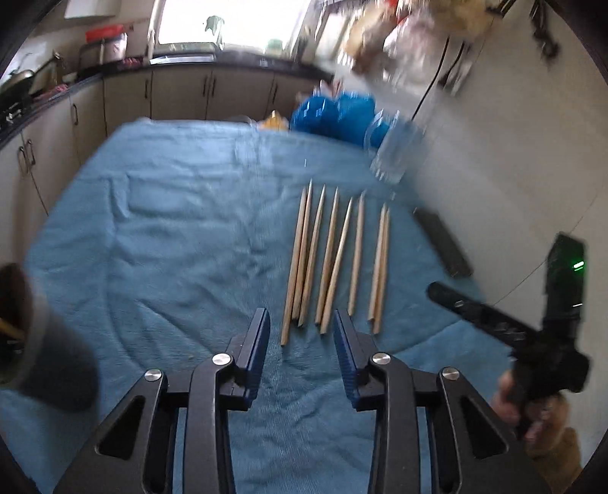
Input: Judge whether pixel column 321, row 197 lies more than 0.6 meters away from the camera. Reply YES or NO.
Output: NO.
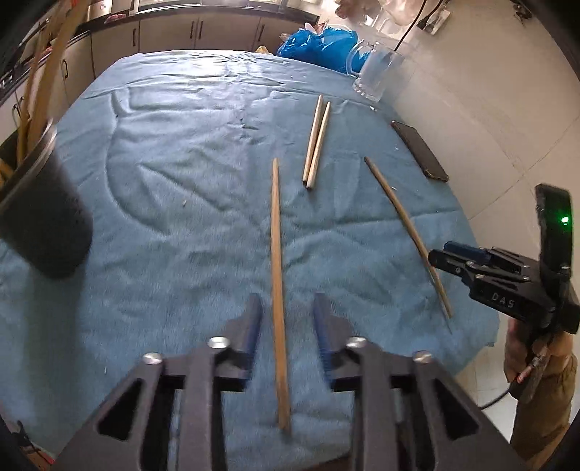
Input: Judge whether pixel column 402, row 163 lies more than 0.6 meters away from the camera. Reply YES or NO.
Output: NO.
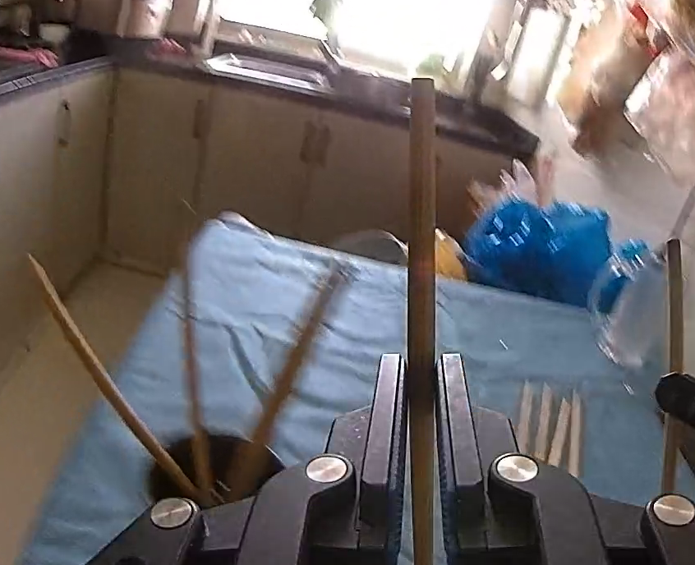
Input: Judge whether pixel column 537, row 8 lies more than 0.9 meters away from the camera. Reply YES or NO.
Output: YES.
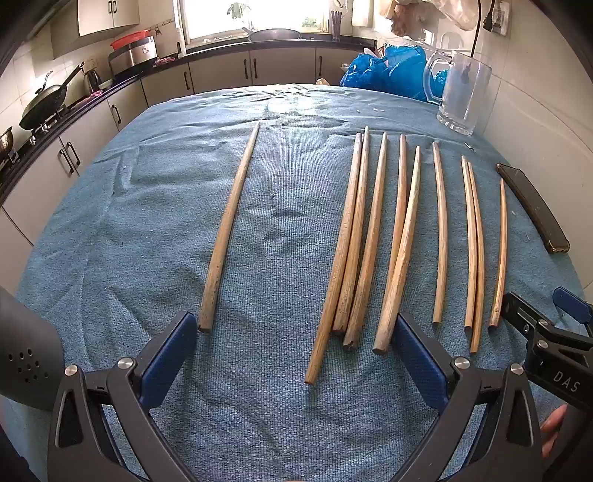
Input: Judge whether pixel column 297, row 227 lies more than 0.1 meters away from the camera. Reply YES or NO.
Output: YES.
